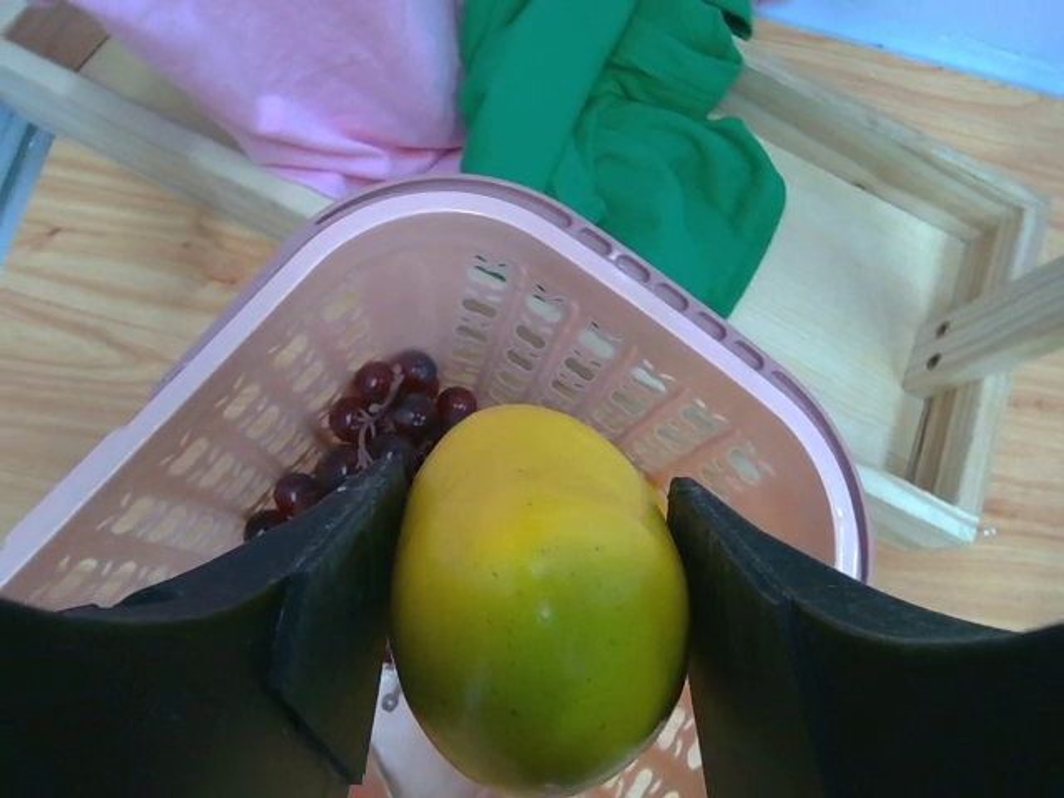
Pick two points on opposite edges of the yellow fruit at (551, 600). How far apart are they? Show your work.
True size ≈ 5.0 cm
Edge pixels: (393, 600), (687, 600)
Size in the image = 687 − 393 = 294 px
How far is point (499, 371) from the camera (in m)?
0.285
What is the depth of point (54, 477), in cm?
31.6
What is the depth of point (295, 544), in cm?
9.6
